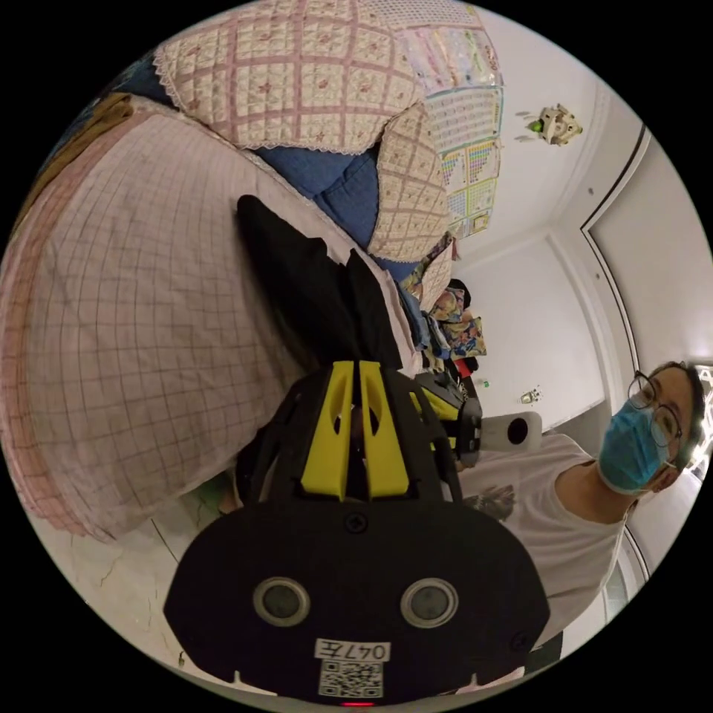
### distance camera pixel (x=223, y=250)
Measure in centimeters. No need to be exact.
27cm.

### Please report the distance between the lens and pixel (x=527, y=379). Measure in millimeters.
3055mm.

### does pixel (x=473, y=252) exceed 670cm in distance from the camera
No.

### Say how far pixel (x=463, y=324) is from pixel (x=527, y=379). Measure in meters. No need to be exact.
1.63m.

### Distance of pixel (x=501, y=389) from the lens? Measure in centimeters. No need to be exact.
326cm.

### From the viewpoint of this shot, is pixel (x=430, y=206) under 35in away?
No.

